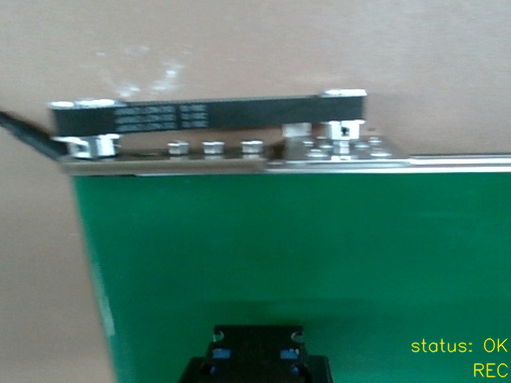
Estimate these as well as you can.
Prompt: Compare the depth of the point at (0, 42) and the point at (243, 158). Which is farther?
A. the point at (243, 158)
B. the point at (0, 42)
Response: B. the point at (0, 42)

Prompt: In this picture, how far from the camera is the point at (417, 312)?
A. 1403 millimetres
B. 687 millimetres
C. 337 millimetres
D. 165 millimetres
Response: D. 165 millimetres

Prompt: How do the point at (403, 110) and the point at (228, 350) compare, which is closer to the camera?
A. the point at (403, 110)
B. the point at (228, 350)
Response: B. the point at (228, 350)

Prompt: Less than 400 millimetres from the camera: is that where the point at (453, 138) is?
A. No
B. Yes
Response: B. Yes

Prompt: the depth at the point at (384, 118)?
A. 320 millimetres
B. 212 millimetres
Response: B. 212 millimetres

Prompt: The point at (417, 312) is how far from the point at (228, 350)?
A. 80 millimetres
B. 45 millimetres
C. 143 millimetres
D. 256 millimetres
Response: A. 80 millimetres

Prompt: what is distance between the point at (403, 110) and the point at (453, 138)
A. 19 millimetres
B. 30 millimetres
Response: B. 30 millimetres

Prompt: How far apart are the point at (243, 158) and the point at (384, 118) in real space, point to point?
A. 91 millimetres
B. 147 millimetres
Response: A. 91 millimetres

